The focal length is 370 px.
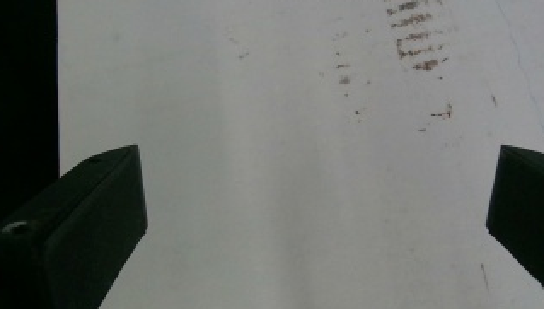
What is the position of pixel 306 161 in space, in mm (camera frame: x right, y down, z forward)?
(21, 4, 226)

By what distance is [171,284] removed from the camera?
0.215 metres

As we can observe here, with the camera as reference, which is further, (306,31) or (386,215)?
(306,31)

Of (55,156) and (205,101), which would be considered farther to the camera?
(55,156)

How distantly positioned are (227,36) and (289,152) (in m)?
0.089

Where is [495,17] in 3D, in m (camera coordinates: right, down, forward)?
(0.151, -0.092, 0.241)

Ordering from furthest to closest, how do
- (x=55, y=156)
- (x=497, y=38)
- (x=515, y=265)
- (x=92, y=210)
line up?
(x=55, y=156) > (x=497, y=38) > (x=515, y=265) > (x=92, y=210)

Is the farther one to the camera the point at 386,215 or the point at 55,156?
the point at 55,156

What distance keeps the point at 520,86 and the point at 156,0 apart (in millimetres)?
249

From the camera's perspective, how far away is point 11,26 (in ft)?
1.202

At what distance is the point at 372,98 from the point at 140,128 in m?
0.148

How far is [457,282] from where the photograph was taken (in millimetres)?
208

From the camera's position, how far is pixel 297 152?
0.227 m

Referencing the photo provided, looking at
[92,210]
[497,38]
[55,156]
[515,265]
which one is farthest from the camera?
[55,156]

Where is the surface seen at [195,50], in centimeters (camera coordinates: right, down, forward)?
(-5.1, -6.9, 24.5)

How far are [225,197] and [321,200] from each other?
5.7 cm

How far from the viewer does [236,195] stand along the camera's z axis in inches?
8.80

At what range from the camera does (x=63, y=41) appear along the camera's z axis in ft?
0.821

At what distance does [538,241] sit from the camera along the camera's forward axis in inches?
3.19

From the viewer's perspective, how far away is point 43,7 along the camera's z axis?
1.233 feet

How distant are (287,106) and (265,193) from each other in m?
0.056

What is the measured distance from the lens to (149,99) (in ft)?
0.783
